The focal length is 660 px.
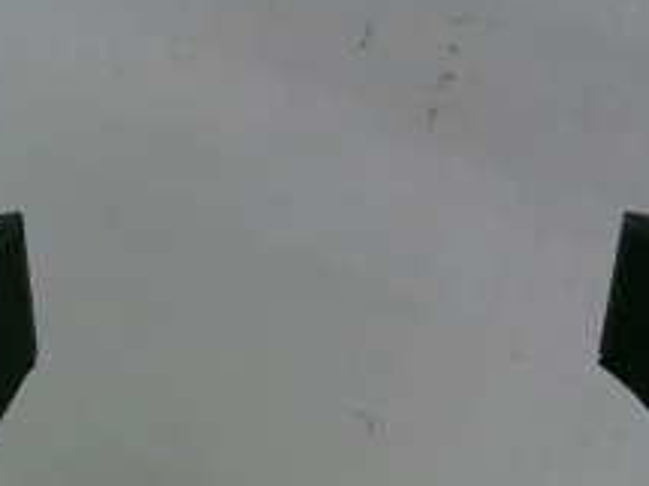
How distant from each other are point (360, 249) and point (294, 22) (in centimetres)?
7.6

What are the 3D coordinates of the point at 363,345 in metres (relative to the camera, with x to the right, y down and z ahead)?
(0.012, 0.034, 0.226)

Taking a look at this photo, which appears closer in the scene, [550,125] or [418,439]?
[550,125]

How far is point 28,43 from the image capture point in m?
0.215

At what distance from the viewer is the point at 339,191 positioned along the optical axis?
0.708ft

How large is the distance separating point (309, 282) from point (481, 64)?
88 millimetres

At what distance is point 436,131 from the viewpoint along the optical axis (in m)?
0.209

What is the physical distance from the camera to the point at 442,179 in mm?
212

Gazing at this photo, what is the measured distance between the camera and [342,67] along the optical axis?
20.8cm

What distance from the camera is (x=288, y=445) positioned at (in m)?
0.237

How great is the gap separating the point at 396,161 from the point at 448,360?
68mm

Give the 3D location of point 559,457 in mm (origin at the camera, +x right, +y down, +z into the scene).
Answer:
(76, 70, 228)

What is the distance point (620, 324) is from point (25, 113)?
199mm

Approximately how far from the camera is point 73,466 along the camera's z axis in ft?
0.815

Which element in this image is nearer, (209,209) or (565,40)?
(565,40)

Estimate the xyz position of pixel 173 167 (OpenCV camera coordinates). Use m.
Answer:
(-0.052, -0.026, 0.219)

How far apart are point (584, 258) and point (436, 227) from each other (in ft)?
0.150

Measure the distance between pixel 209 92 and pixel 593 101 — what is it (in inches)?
4.67

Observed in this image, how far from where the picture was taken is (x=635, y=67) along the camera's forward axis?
0.657 ft

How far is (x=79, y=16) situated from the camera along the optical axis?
0.694 feet

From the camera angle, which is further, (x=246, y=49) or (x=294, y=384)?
(x=294, y=384)
